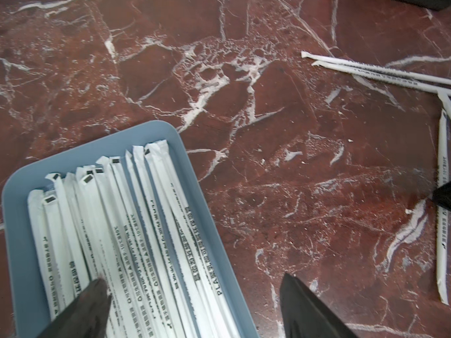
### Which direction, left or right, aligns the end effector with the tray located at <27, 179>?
The answer is left.

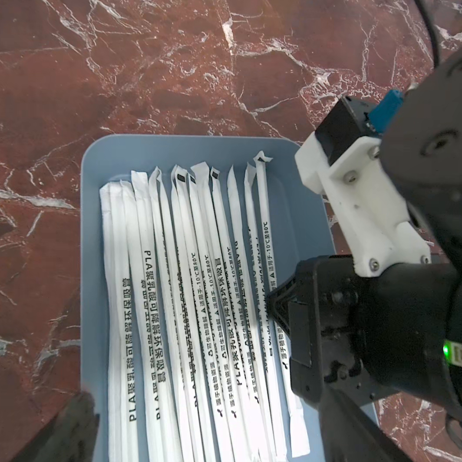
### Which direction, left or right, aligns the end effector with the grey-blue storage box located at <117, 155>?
The answer is left.

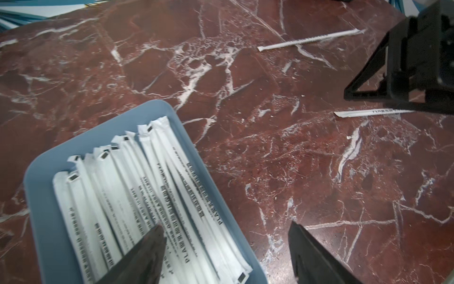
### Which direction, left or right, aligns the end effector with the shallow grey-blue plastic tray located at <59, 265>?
The answer is left.

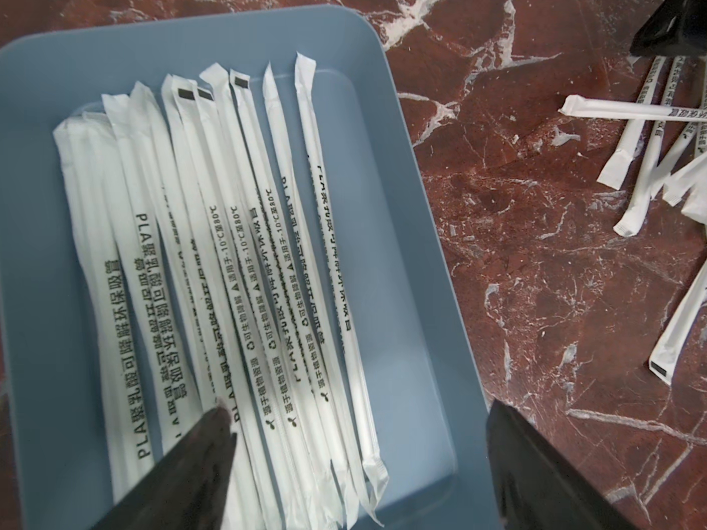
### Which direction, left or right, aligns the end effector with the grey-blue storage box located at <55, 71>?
The answer is left.

